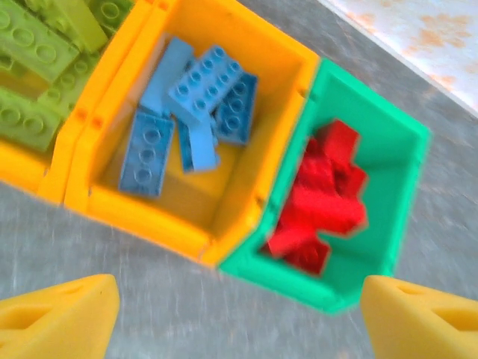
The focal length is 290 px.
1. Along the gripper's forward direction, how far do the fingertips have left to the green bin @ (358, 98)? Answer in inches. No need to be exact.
7 inches in the pointing direction.
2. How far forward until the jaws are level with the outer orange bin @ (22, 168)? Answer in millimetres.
Around 101 millimetres forward.
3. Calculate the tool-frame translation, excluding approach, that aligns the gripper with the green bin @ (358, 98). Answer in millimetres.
Move 97 millimetres to the right and 28 millimetres up.
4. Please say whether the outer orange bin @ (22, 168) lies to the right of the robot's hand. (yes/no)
no
